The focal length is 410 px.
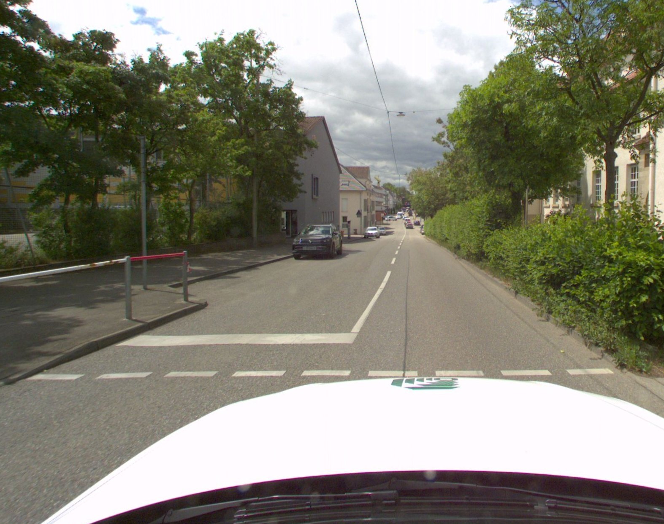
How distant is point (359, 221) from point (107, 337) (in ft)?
209

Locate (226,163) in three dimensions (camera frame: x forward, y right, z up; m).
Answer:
(21.33, -4.96, 4.82)

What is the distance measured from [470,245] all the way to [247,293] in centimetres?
896

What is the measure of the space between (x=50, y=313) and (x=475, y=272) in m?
10.0

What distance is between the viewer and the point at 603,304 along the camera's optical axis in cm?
440

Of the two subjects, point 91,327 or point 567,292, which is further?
point 91,327

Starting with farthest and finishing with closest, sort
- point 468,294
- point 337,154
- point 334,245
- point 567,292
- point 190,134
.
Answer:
1. point 337,154
2. point 334,245
3. point 190,134
4. point 468,294
5. point 567,292

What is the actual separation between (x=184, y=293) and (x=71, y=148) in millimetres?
7233

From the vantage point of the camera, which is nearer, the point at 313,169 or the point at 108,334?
the point at 108,334

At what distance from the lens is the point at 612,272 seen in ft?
13.7

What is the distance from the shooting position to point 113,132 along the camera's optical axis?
14626 mm

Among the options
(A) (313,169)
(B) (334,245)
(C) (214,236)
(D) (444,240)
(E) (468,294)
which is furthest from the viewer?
(A) (313,169)

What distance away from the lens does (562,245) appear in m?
5.74

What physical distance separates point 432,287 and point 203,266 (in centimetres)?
849

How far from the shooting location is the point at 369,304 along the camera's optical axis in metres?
7.83

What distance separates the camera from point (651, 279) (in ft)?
12.4

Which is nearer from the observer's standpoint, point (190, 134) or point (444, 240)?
point (190, 134)

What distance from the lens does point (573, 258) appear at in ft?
17.4

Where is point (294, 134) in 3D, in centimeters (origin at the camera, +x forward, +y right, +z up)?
(2626, -214, 796)

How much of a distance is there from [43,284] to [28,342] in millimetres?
5628

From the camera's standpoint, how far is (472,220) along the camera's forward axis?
14.3m

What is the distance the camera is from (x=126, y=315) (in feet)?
24.1

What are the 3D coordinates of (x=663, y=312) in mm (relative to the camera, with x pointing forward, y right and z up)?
(3774, 3504, -558)
